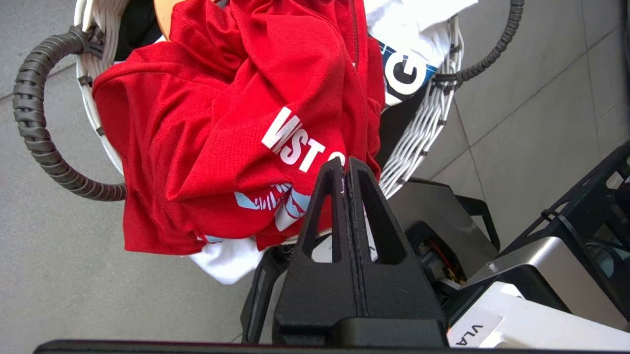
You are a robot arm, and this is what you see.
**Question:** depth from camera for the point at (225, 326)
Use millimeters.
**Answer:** 690 millimeters

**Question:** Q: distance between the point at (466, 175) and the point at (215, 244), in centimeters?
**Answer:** 84.2 centimeters

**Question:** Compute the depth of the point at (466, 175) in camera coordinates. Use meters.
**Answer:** 0.933 meters

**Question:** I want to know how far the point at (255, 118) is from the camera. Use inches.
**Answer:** 7.7 inches

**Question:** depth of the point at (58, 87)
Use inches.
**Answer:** 19.1 inches

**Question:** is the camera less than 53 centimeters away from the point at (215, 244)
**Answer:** Yes

